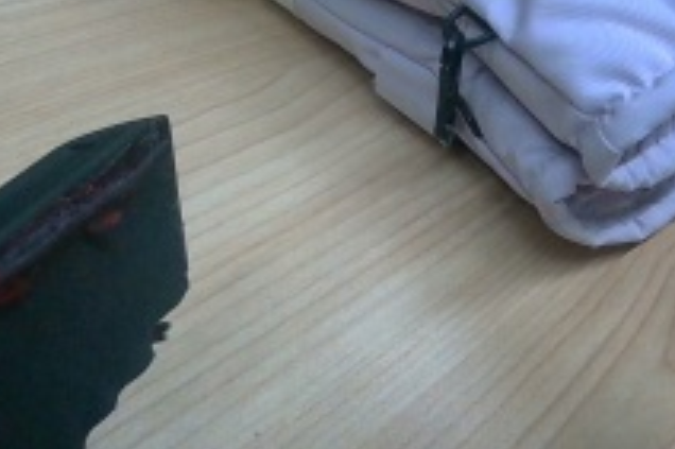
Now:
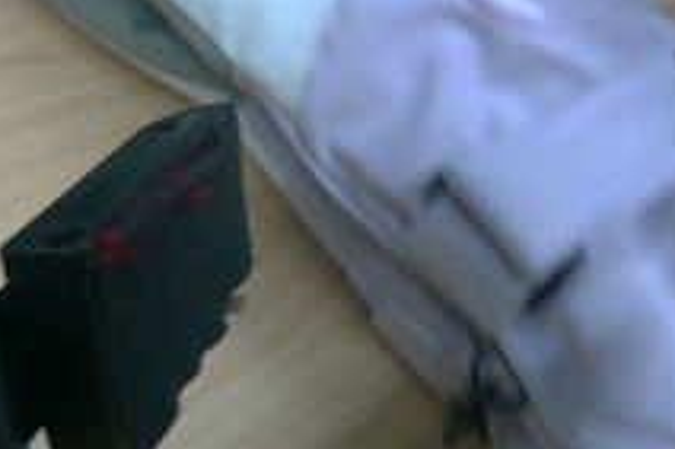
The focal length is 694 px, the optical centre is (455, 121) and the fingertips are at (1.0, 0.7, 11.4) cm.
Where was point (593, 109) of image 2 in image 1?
out of view
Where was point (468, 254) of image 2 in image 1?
out of view
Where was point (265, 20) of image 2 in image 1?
out of view
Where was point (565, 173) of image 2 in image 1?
out of view
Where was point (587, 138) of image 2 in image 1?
out of view
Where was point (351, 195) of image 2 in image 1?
out of view
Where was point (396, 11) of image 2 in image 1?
out of view
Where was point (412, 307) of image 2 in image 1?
[403, 47]
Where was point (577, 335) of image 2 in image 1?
out of view
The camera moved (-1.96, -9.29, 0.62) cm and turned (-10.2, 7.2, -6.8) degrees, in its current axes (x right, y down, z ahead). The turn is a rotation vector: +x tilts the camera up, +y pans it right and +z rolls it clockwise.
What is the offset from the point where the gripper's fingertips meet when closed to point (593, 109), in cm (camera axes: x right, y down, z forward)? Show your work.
Same point in image 1: out of view, so can't triangulate
Estimated depth ≈ 14.1 cm
Right of the camera = (x − centre x) × depth / focal length = (593 − 455) × 14.1 / 694 = 2.8 cm
Down from the camera = (y − centre y) × depth / focal length = (109 − 121) × 14.1 / 694 = -0.2 cm
Offset = (right, down, depth) − fingertips = (2.8, -0.2, 14.1) − (1.0, 0.7, 11.4) = (1.8, -0.9, 2.7) cm
Between the fingers? no
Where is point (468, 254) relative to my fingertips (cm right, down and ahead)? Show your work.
Same point in image 1: out of view, so can't triangulate
Estimated depth ≈ 12.7 cm
Right of the camera = (x − centre x) × depth / focal length = (468 − 455) × 12.7 / 694 = 0.2 cm
Down from the camera = (y − centre y) × depth / focal length = (254 − 121) × 12.7 / 694 = 2.4 cm
Offset = (right, down, depth) − fingertips = (0.2, 2.4, 12.7) − (1.0, 0.7, 11.4) = (-0.8, 1.7, 1.3) cm
Between the fingers? no
